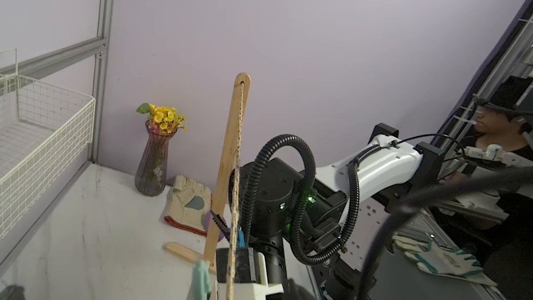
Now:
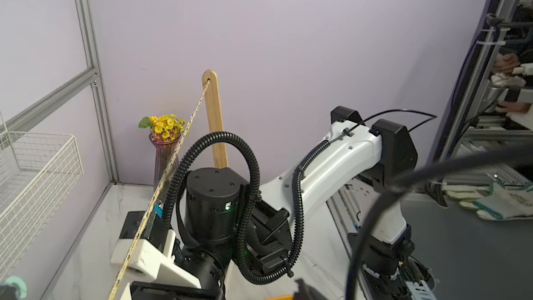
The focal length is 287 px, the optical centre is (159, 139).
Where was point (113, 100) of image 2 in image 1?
[114, 78]
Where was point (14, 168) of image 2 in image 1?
[12, 116]
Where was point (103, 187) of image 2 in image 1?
[81, 164]
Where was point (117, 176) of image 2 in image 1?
[97, 156]
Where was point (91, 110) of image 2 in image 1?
[90, 81]
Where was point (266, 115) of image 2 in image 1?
[260, 133]
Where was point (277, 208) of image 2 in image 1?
moved
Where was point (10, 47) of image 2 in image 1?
out of view
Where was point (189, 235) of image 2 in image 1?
moved
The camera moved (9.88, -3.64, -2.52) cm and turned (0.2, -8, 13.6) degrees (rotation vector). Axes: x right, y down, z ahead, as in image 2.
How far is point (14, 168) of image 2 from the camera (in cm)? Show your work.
Match in image 1: (12, 116)
Lens distortion: small
Without the rotation = (12, 116) rotated by (-0.2, 8, -13.6) degrees = (58, 147)
Disparity in x = 58 - 14 = 44 px
Pixels from centre = 58 - 159 = -101 px
Depth = (focal length * move right - pixels from centre * move ahead) / disparity = (287 * 9.88 - (-101) * (-2.52)) / 44 = (2835.56 - 254.52) / 44 = 2581.04 / 44 = 58.7 cm
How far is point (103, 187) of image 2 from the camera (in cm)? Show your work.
Match in image 1: (81, 164)
Lens distortion: small
Without the rotation = (81, 164) rotated by (-0.2, 8, -13.6) degrees = (130, 177)
Disparity in x = 130 - 103 = 27 px
Pixels from centre = 130 - 159 = -29 px
Depth = (focal length * move right - pixels from centre * move ahead) / disparity = (287 * 9.88 - (-29) * (-2.52)) / 27 = (2835.56 - 73.08) / 27 = 2762.48 / 27 = 102.3 cm
